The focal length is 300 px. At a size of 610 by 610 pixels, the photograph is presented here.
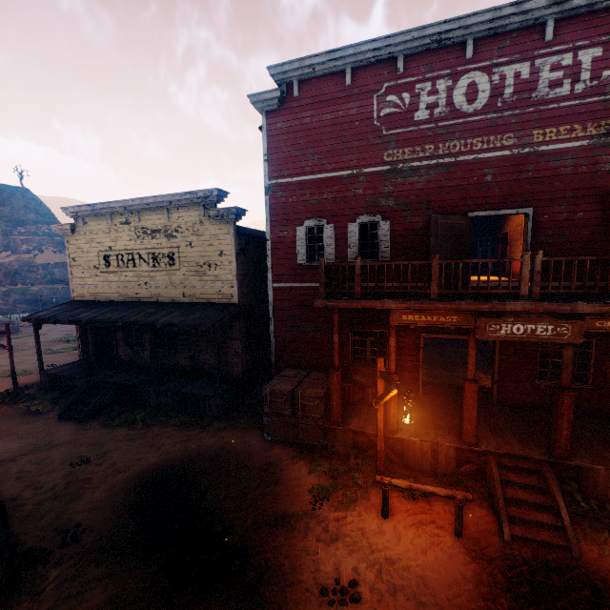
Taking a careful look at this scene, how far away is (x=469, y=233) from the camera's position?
975 centimetres

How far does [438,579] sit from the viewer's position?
5.61m

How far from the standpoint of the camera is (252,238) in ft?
45.7

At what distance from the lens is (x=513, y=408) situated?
991 cm

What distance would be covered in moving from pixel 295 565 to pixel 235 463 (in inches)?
145

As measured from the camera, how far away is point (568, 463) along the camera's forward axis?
7230mm

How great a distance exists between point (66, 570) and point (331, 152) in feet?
42.8

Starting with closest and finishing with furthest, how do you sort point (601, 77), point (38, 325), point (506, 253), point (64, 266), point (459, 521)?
point (459, 521) → point (601, 77) → point (38, 325) → point (506, 253) → point (64, 266)

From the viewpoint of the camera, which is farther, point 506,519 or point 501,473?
point 501,473

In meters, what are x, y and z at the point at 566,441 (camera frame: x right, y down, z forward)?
(6.31, 3.30, 7.35)

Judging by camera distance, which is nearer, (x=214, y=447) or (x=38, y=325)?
(x=214, y=447)

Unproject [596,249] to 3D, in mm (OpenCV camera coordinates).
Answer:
(8495, -1627, 8898)

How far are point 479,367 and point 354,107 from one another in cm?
1191

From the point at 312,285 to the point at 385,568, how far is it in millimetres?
8460

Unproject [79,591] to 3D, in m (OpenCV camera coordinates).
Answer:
(-4.10, 5.21, 5.55)

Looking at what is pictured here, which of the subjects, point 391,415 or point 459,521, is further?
point 391,415

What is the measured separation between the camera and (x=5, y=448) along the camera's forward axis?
10109 mm

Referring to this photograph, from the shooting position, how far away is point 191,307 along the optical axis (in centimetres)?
1298

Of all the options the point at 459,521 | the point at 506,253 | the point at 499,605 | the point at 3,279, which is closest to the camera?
the point at 499,605

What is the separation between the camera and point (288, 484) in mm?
8125

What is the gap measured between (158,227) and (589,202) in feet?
51.3

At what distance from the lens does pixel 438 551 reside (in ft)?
20.1

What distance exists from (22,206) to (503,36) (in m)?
72.5
